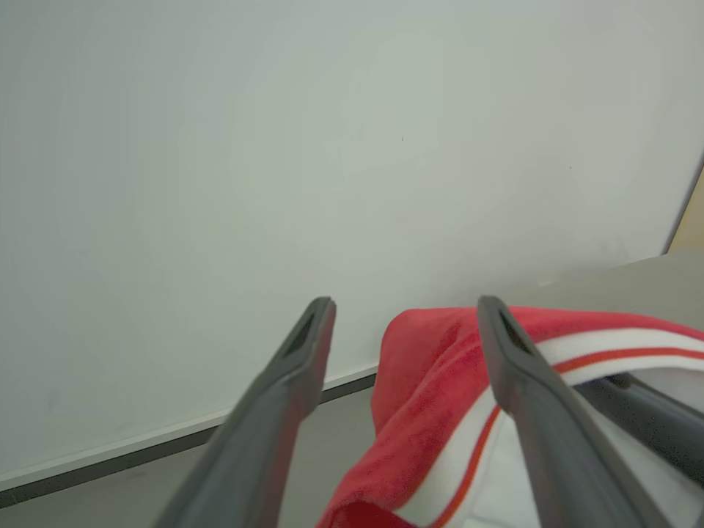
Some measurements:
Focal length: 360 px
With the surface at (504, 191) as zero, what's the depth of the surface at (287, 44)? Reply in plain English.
Just about -11.2 inches.

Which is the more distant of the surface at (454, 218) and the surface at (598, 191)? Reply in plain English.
My answer is the surface at (598, 191).

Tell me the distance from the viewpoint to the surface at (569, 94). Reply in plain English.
Somewhere near 31.4 inches.

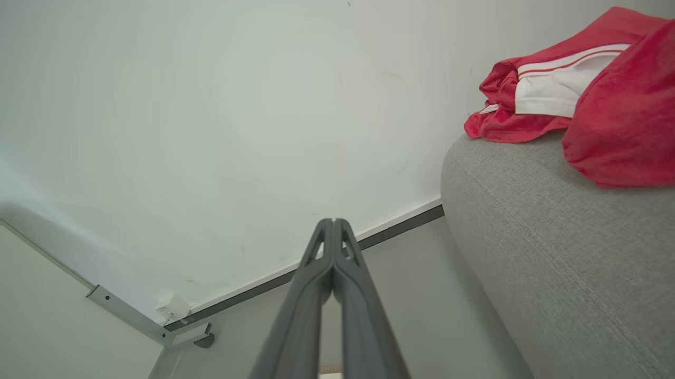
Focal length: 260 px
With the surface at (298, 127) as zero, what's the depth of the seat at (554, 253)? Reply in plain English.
Just about -16.3 inches.

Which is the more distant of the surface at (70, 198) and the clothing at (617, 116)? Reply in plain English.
My answer is the surface at (70, 198).

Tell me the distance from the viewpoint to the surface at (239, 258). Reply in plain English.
Somewhere near 33.8 inches.

